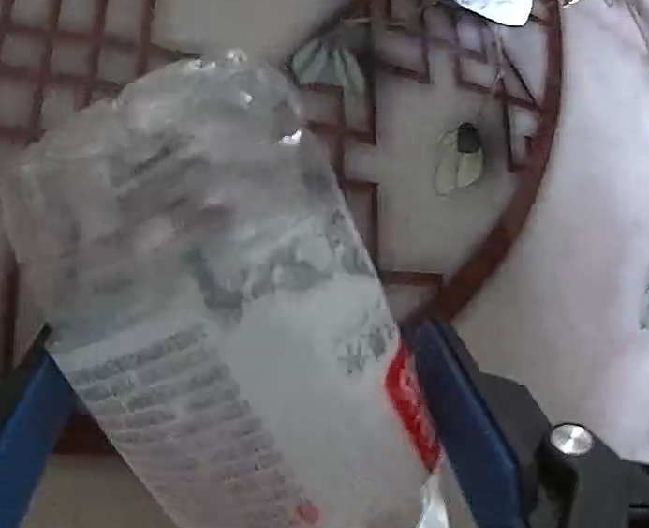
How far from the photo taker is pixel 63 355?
0.087m

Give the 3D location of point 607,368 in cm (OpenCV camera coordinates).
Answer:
(12.9, 5.1, 23.8)

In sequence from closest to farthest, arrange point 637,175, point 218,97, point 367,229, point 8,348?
point 218,97 → point 8,348 → point 367,229 → point 637,175

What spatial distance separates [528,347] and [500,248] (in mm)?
41

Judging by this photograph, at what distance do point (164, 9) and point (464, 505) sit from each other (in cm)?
19.7

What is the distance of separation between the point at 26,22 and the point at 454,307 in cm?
16.4

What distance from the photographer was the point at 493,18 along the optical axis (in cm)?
20.9

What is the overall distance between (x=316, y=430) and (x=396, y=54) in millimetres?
149

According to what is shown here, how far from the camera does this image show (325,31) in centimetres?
18.3

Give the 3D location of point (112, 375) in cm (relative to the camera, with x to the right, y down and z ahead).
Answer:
(-3.3, 1.9, 8.7)

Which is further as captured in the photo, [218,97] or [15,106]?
[15,106]

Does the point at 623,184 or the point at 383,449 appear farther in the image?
the point at 623,184

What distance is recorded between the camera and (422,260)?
19.1 centimetres

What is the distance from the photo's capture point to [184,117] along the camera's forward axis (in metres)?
0.091

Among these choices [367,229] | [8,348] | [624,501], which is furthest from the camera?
[367,229]

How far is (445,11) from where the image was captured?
213mm

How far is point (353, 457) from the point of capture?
94 millimetres

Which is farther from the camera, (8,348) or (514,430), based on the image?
(8,348)

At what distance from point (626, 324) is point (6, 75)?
0.271m

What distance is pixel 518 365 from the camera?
210 mm

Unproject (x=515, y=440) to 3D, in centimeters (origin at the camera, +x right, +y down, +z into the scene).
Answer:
(2.9, 2.7, 8.2)

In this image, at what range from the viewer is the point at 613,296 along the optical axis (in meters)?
0.246

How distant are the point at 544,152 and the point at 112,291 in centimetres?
20.0
